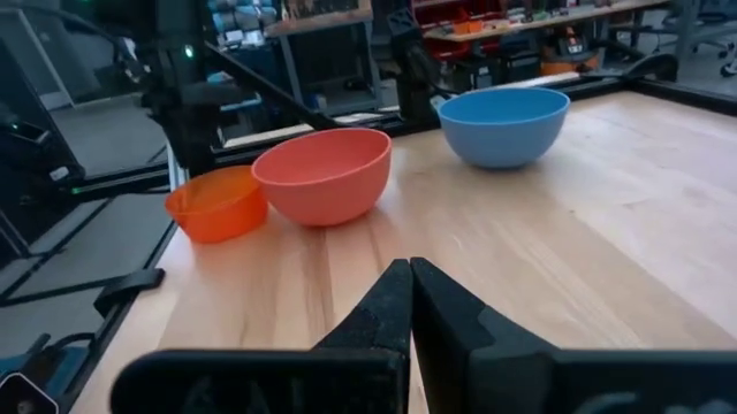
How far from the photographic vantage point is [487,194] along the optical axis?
1.315 feet

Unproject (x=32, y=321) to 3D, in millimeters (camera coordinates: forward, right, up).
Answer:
(1654, -1506, -510)

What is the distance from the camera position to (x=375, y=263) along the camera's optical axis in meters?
0.33

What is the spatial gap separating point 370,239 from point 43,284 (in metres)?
2.31

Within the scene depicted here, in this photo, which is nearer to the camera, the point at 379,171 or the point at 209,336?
the point at 209,336

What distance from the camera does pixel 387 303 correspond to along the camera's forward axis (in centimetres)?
7.5

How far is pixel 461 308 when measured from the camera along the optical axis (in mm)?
72

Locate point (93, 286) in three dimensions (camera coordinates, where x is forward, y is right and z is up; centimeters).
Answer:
(180.4, -134.6, -38.7)

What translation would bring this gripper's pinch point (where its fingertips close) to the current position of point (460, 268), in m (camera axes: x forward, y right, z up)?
(0.198, 0.064, -0.032)

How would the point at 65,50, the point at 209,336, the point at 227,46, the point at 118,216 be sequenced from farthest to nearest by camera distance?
the point at 65,50
the point at 118,216
the point at 227,46
the point at 209,336

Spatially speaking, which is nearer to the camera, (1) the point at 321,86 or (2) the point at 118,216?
(2) the point at 118,216

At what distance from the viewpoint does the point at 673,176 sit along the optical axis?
1.222 feet

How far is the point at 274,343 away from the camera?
0.884ft

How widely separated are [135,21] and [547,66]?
2815 millimetres

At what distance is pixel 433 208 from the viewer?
1.297ft

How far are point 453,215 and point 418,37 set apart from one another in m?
0.32

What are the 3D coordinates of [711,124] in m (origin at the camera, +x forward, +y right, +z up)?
(0.460, 0.426, 0.103)

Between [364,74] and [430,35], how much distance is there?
59.3 centimetres

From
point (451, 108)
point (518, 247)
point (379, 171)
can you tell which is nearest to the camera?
point (518, 247)

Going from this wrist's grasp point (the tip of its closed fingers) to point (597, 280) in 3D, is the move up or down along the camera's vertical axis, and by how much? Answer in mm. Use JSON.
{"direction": "down", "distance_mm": 35}

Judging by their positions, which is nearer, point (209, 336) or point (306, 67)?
point (209, 336)

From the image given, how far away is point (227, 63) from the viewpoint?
1.671 ft

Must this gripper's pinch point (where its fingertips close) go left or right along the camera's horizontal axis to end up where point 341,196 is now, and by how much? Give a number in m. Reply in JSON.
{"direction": "left", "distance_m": 0.036}

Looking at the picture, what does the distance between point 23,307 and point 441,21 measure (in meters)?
3.39

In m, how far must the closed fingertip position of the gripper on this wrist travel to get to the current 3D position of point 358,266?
0.23

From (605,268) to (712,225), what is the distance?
109mm

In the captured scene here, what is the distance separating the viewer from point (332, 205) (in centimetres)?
35.3
